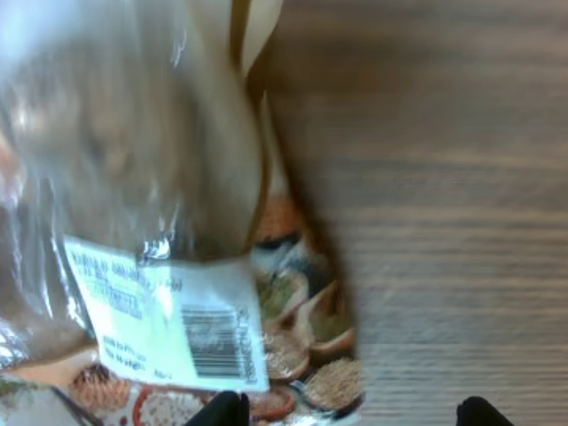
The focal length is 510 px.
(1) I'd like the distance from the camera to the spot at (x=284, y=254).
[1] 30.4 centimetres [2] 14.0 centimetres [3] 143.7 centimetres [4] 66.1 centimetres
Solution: [2] 14.0 centimetres
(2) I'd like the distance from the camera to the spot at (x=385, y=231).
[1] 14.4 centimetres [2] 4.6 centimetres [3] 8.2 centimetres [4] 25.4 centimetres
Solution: [1] 14.4 centimetres
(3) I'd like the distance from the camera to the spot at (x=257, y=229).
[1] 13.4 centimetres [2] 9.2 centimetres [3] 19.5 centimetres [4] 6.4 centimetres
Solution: [1] 13.4 centimetres
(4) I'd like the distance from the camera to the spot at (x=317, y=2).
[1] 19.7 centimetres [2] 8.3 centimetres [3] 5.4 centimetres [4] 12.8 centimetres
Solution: [4] 12.8 centimetres
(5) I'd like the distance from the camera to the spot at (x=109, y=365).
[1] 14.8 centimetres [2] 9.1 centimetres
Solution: [1] 14.8 centimetres
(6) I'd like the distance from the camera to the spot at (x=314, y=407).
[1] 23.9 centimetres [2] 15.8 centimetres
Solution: [2] 15.8 centimetres
